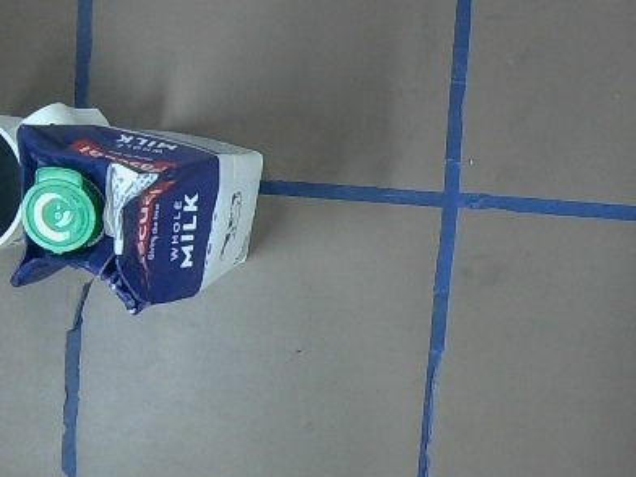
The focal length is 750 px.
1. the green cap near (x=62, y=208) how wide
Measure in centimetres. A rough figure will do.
Probably around 3 centimetres.
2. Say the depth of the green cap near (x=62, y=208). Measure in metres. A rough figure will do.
It's roughly 0.30 metres from the lens.
